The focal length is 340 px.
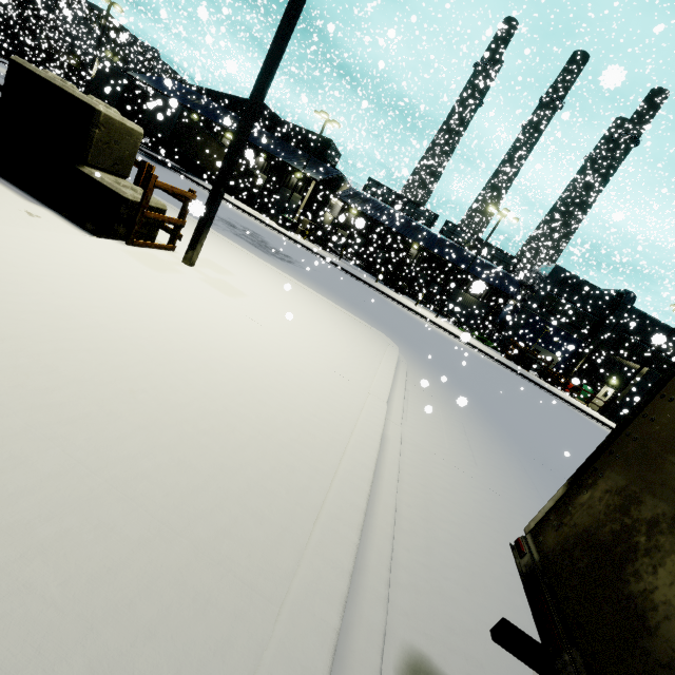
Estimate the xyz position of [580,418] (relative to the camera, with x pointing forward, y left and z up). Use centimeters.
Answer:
(2075, -1495, -496)

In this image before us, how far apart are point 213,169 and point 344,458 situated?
115ft

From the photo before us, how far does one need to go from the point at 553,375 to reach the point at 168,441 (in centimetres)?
3256

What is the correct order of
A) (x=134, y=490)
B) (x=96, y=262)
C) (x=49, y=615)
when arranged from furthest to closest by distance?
(x=96, y=262)
(x=134, y=490)
(x=49, y=615)

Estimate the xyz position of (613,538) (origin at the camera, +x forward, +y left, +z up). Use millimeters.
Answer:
(1446, -1182, -861)

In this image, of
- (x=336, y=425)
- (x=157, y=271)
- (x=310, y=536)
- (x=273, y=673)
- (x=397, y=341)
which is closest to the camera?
(x=273, y=673)

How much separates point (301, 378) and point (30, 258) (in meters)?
3.41

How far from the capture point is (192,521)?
2.07m

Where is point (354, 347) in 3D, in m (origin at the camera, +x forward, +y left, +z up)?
(7.52, -0.39, -0.22)

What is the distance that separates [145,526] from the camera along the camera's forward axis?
1.91 m

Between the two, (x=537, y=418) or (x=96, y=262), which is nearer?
(x=96, y=262)

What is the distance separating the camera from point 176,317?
4348 mm

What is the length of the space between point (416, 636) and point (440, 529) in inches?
54.4

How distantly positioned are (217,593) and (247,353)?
298cm

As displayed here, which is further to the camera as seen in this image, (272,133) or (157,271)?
(272,133)

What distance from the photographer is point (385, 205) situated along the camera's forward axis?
4422cm

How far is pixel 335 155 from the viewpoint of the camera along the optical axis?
41.9 m

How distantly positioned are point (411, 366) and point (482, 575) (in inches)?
265

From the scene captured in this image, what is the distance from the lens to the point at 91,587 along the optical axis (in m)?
1.55

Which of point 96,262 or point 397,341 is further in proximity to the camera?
point 397,341

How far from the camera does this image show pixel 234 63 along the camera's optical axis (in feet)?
10.4

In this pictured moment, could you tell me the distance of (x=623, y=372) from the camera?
28.8m

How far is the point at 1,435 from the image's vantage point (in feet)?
6.38
